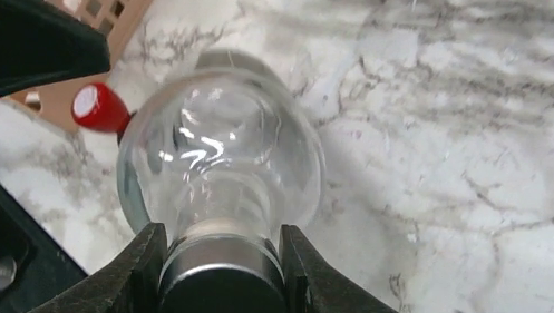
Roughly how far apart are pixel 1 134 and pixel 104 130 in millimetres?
231

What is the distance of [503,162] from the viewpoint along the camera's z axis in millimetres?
277

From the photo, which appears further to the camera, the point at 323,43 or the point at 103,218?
the point at 103,218

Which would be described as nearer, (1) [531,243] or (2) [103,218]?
(1) [531,243]

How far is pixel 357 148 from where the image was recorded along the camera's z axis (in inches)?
12.53

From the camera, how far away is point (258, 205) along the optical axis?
168mm

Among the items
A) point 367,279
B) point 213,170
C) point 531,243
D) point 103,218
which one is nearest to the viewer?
point 213,170

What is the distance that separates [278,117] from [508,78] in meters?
0.175

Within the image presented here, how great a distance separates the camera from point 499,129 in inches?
11.20

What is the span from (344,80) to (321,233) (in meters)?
0.108

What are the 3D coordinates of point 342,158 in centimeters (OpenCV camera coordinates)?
(4.2, 0.2, 32.0)

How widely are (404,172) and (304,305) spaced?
226 mm

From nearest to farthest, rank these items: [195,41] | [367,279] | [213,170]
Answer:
[213,170]
[367,279]
[195,41]

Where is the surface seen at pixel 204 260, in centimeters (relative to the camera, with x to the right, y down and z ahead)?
(-1.7, 2.4, 11.2)

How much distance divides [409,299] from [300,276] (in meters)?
0.190

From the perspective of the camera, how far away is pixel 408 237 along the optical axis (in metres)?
0.284

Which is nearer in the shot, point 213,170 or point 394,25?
point 213,170

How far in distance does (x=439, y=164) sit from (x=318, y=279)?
213 mm

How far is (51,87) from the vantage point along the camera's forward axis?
1.350 ft

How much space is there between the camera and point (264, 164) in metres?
0.180

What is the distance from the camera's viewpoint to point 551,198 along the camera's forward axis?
26.0cm

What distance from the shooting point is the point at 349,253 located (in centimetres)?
29.4

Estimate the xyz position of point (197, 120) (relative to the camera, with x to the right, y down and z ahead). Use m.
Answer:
(-0.030, -0.013, 0.180)
